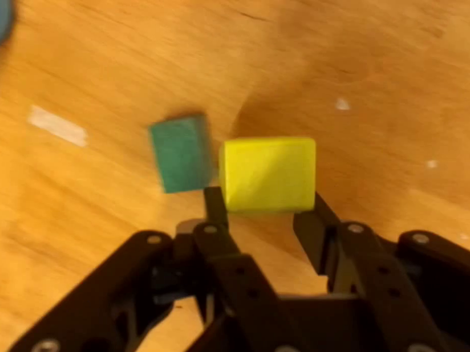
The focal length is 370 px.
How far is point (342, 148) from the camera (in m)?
0.228
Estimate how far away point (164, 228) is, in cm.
25.6
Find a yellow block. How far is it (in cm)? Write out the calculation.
Pixel: (267, 165)
Edges: (267, 138), (268, 211)
Size in pixels = sqrt((268 - 267)**2 + (211 - 138)**2) = 73 px
Real size ~ 2.9 cm
Depth = focal length * real size / size in pixels = 370 * 2.9 / 73 = 14.7 cm
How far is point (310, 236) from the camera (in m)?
0.150
